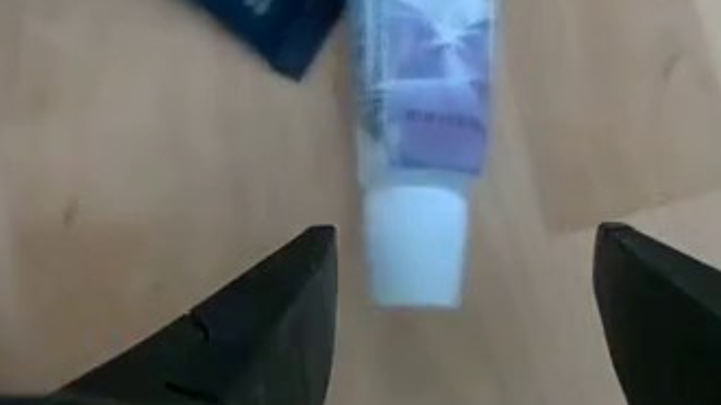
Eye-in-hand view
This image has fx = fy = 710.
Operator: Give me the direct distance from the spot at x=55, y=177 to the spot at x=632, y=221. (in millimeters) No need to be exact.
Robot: 109 millimeters.
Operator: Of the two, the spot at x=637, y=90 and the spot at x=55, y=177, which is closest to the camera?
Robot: The spot at x=55, y=177.
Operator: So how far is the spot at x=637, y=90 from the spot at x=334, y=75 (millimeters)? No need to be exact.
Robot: 64 millimeters.
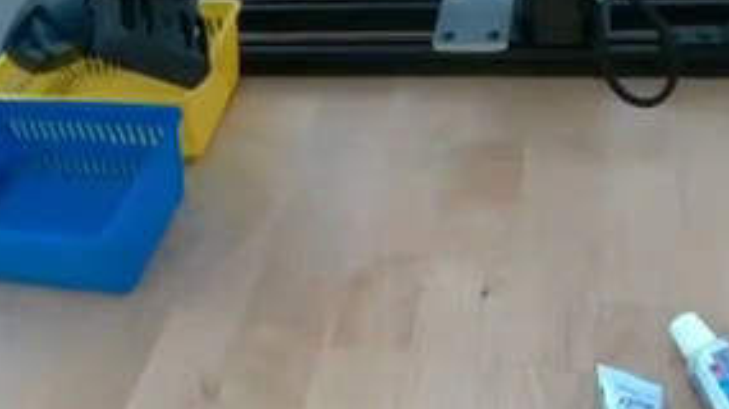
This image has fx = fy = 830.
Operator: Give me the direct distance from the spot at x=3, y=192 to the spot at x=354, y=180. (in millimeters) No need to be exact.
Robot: 232 millimeters.
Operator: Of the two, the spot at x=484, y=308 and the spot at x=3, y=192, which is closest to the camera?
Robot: The spot at x=484, y=308.
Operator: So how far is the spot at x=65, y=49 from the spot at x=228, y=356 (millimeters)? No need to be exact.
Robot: 190 millimeters.
